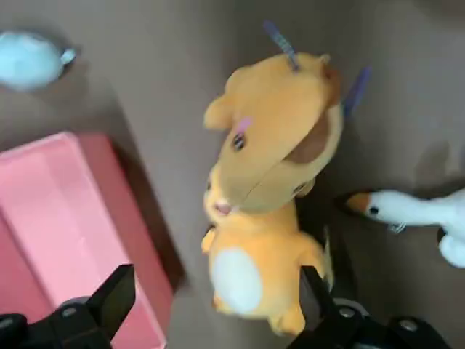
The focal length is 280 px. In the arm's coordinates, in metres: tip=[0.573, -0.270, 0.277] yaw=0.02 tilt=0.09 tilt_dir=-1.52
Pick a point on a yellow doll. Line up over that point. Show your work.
Yellow doll: at (257, 252)
Where the gripper would land: (226, 204)
Gap right in the picture ≈ 0.034 m
Gap up in the picture ≈ -0.082 m
Picture right, in the arm's axes = (cos(yaw), sin(yaw)) = (cos(0.02), sin(0.02)) = (1.000, 0.020)
Picture up, in the arm's axes = (-sin(yaw), cos(yaw)) = (-0.020, 1.000)
Move = gap right × picture right + gap up × picture up = 0.034 × (1.000, 0.020) + (-0.082) × (-0.020, 1.000) = (0.036, -0.081) m
Target = tip + move = (0.573, -0.270) + (0.036, -0.081) = (0.609, -0.351) m
Distance to move = √(0.036² + (-0.081)²) = 0.089 m
Lined up before the move (within 0.02 m)? 0.089 ≥ 0.02, so no
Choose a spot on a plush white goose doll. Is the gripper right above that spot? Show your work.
Plush white goose doll: at (396, 209)
Where the gripper would land: (226, 204)
Gap right in the picture ≈ 0.242 m
Gap up in the picture ≈ -0.051 m
Picture right, in the arm's axes = (cos(yaw), sin(yaw)) = (cos(0.02), sin(0.02)) = (1.000, 0.020)
Picture up, in the arm's axes = (-sin(yaw), cos(yaw)) = (-0.020, 1.000)
Move = gap right × picture right + gap up × picture up = 0.242 × (1.000, 0.020) + (-0.051) × (-0.020, 1.000) = (0.243, -0.046) m
Target = tip + move = (0.573, -0.270) + (0.243, -0.046) = (0.816, -0.316) m
Distance to move = √(0.243² + (-0.046)²) = 0.247 m
Lined up (within 0.02 m)? 0.247 ≥ 0.02, so no
